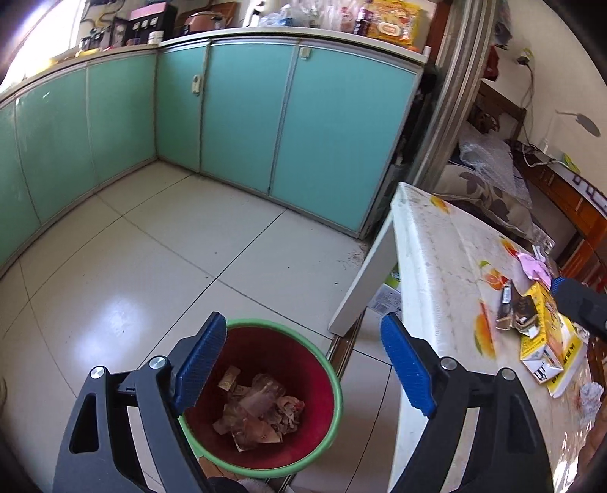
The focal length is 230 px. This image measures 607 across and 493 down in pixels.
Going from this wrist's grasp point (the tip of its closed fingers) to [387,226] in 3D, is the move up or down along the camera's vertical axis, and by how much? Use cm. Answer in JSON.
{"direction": "up", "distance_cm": 8.7}

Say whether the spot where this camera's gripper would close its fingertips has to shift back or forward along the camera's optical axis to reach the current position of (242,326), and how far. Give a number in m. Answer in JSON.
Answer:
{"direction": "forward", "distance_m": 0.214}

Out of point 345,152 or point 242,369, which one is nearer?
point 242,369

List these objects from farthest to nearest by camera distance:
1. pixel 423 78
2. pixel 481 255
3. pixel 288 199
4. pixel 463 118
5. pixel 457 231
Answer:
pixel 288 199, pixel 423 78, pixel 463 118, pixel 457 231, pixel 481 255

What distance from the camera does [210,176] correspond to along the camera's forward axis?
1067 millimetres

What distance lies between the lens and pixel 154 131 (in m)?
1.02

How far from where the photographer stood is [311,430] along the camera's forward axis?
333mm

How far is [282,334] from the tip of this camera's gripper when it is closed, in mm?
244

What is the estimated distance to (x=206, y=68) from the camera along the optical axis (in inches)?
27.48

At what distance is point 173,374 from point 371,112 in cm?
80.3

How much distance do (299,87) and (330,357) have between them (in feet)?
2.85

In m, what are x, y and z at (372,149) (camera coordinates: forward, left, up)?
(0.708, -0.231, 0.358)

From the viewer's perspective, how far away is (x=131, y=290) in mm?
576

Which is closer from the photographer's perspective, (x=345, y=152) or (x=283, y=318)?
(x=283, y=318)

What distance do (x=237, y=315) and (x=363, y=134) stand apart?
69.5cm

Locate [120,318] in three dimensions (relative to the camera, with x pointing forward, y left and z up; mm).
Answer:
(504, 534, -184)

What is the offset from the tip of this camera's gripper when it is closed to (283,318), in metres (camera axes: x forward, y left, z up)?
(0.518, 0.059, -0.146)

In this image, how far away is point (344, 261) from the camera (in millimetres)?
863

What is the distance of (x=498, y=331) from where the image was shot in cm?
16.8

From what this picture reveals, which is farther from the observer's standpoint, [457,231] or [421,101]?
[421,101]

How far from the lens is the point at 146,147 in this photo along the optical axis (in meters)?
1.03

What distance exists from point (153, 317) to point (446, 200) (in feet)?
3.14

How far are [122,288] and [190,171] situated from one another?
2.561ft

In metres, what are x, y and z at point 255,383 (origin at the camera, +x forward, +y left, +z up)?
(0.420, 0.099, -0.262)

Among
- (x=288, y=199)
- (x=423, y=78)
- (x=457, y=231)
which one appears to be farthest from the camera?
(x=288, y=199)

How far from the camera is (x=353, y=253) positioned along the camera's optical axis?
90.8 centimetres

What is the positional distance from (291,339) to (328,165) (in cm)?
65.9
